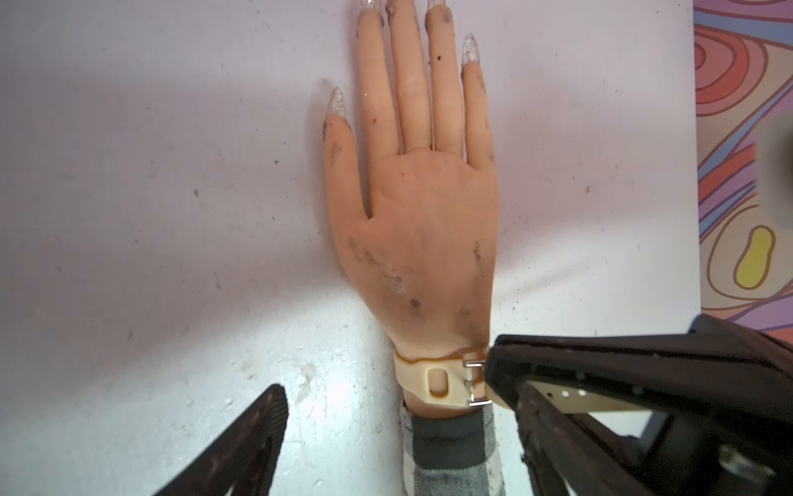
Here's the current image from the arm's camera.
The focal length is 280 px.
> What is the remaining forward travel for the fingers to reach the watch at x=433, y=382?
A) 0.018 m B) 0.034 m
B
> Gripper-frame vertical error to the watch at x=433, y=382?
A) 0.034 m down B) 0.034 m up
A
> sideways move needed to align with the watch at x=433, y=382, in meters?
0.019 m right
